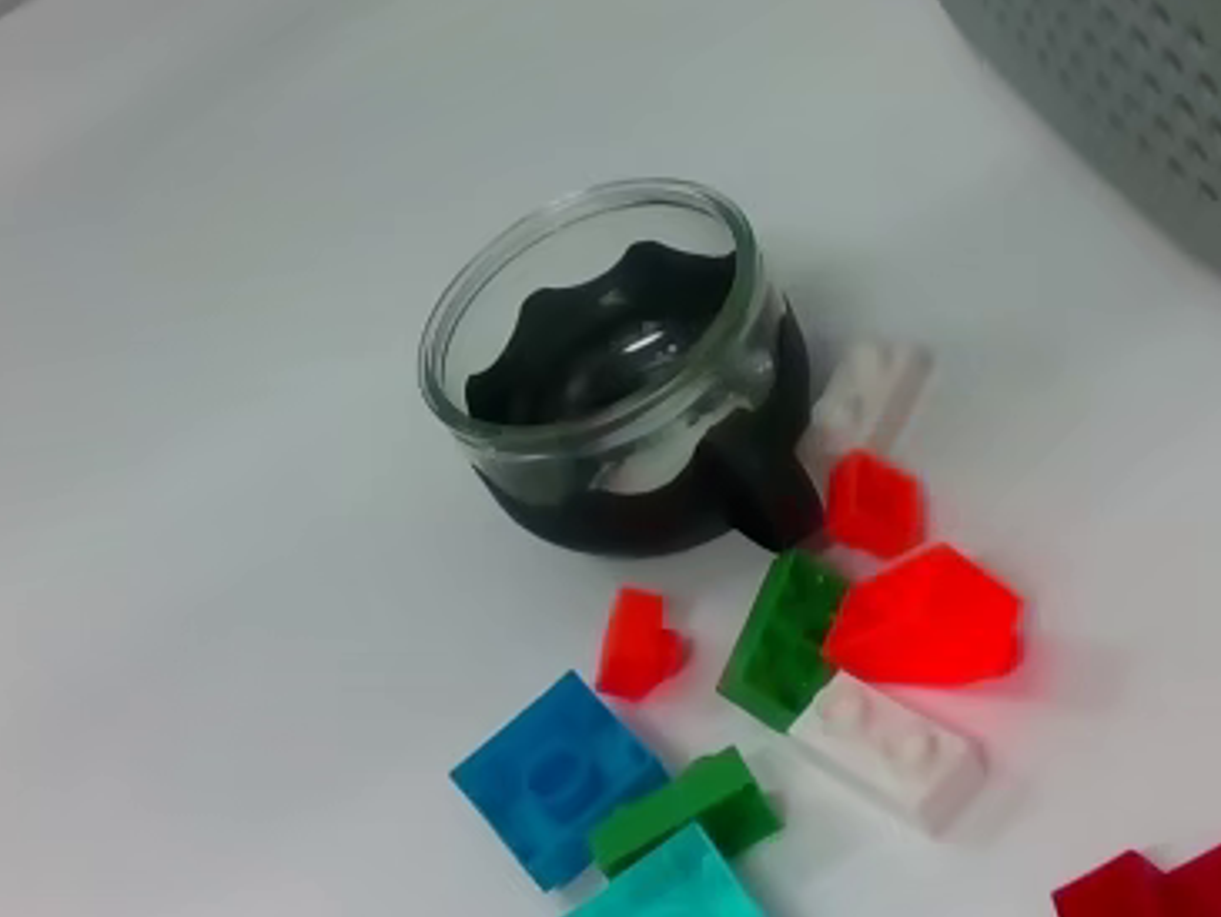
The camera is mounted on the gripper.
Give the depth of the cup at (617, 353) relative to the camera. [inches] 17in
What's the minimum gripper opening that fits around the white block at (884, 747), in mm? 17mm
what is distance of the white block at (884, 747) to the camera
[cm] 36cm
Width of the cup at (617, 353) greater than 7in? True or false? False
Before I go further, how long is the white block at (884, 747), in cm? 3cm
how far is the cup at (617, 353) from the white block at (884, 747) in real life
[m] 0.12m
